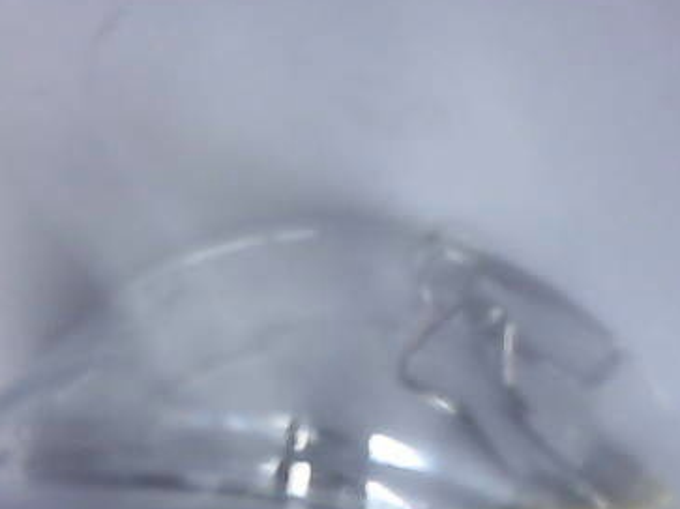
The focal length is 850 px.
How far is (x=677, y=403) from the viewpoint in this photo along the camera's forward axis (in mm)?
104

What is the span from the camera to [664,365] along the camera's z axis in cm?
10.2

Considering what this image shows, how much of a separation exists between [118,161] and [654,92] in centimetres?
6.4

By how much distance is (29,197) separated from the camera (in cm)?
11.2

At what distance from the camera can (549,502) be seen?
10.5 centimetres

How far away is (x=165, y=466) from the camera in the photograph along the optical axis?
0.108m

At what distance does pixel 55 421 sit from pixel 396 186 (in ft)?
0.177

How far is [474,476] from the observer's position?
0.346 ft

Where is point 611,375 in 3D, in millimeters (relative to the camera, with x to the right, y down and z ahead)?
(34, 15, 104)

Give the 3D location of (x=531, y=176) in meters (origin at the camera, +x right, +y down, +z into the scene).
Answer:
(0.022, -0.009, 0.099)

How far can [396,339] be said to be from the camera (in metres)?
0.107

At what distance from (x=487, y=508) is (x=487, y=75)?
53 millimetres

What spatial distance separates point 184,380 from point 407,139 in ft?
0.136

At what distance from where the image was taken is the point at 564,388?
10.6cm

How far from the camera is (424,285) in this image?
105 mm

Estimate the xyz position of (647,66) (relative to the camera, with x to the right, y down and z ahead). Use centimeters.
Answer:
(3.4, -2.1, 9.3)

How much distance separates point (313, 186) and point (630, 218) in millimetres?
38
